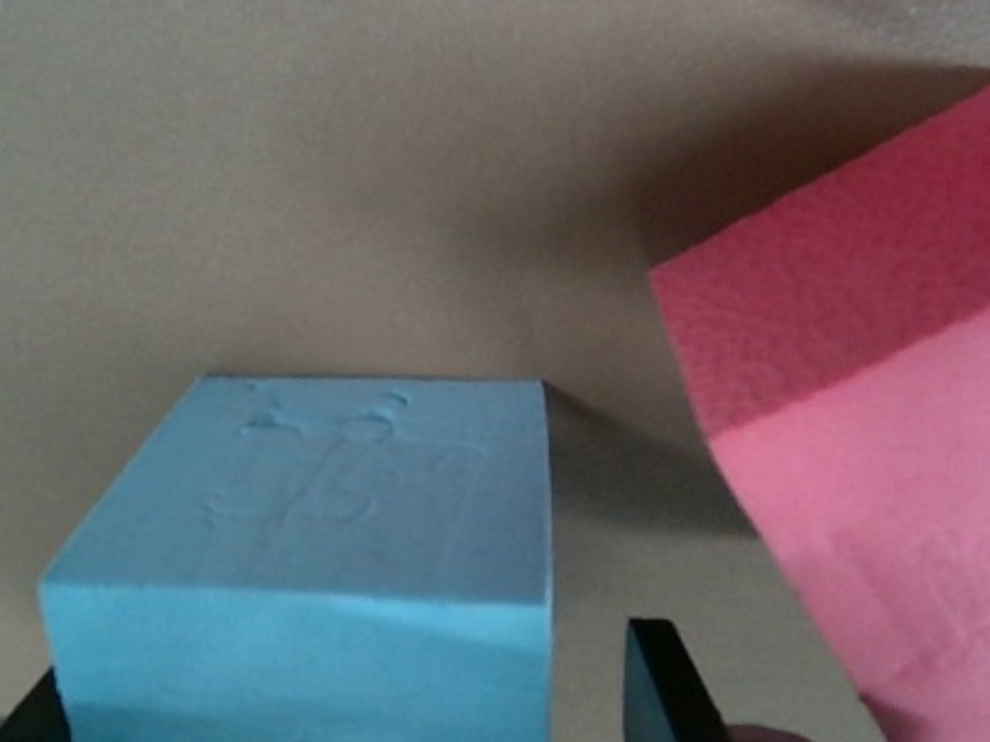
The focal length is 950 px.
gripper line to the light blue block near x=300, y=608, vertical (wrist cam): 0.03 m up
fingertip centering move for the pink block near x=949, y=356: 0.06 m right, 0.07 m up
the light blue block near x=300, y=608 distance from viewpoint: 0.11 m
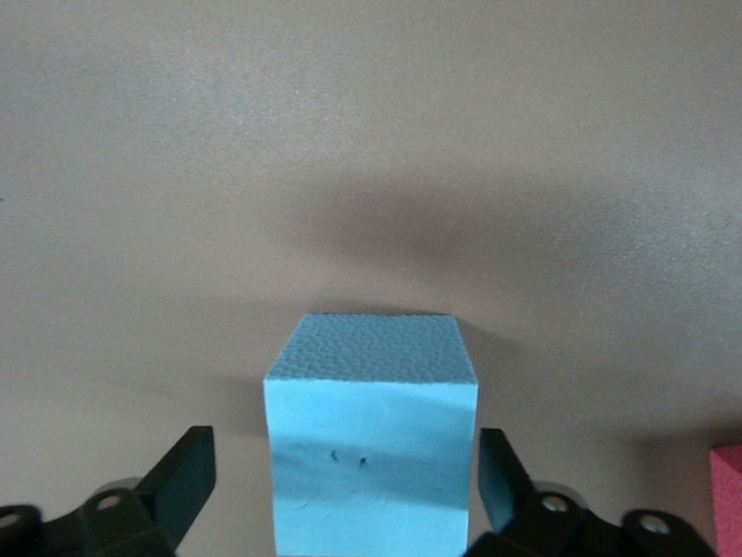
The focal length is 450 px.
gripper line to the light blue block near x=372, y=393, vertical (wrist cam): 0.03 m up
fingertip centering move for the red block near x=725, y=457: 0.15 m right, 0.01 m down
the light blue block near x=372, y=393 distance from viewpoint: 0.13 m
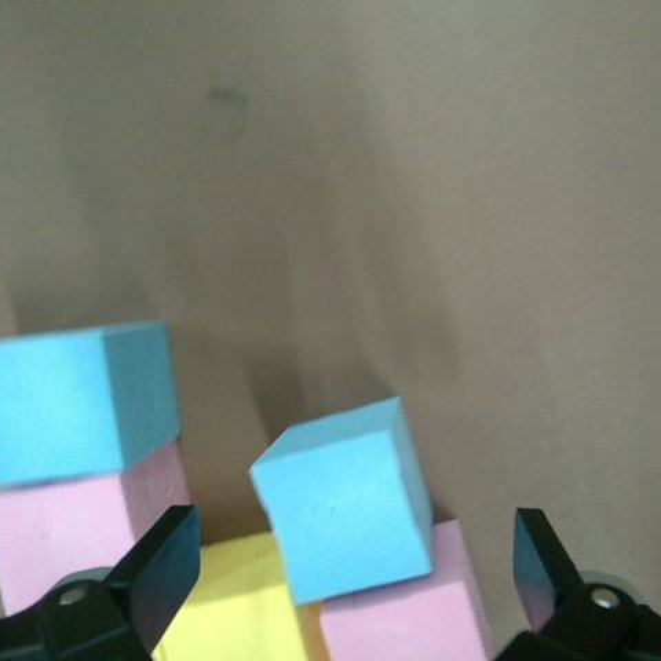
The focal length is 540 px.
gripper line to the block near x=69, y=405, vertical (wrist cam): 0.03 m up
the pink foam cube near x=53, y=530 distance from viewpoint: 0.22 m
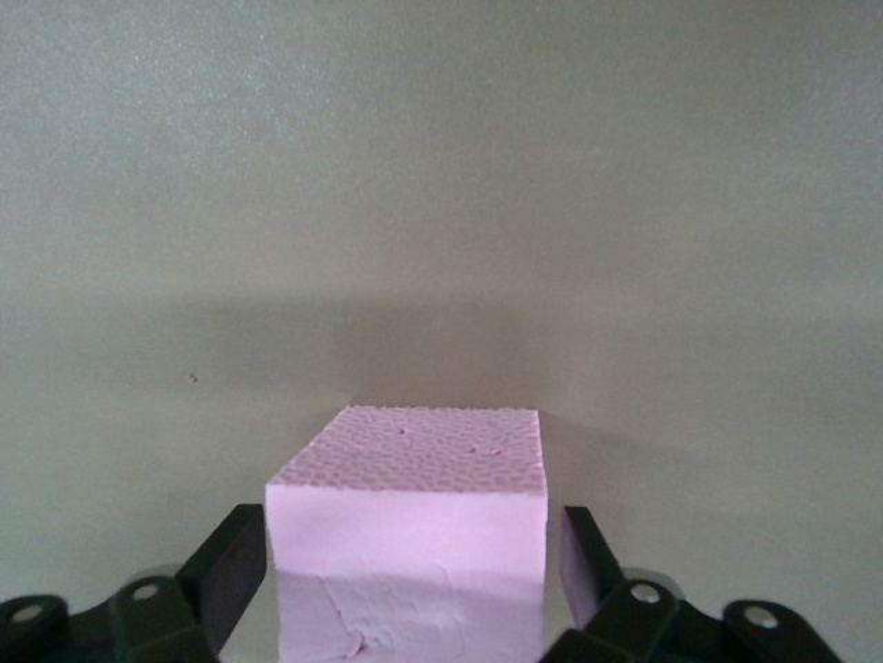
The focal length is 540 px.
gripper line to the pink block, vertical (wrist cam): 0.03 m up
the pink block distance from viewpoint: 0.11 m
